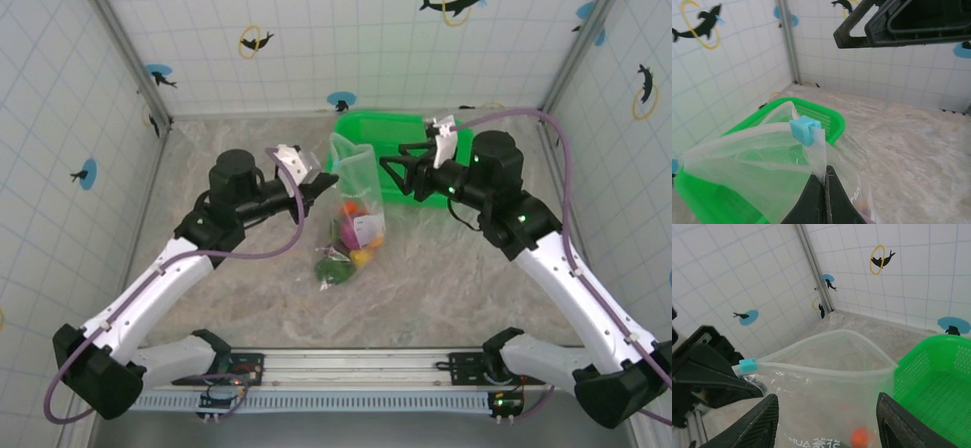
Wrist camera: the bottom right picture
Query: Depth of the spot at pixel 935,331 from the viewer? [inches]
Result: about 24 inches
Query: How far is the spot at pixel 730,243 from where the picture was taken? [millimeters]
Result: about 628 millimeters
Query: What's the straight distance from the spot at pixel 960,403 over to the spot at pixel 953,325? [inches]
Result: about 10 inches
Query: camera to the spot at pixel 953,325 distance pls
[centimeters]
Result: about 56 centimeters
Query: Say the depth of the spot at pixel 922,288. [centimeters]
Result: about 56 centimeters
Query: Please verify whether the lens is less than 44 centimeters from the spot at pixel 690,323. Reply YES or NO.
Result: NO
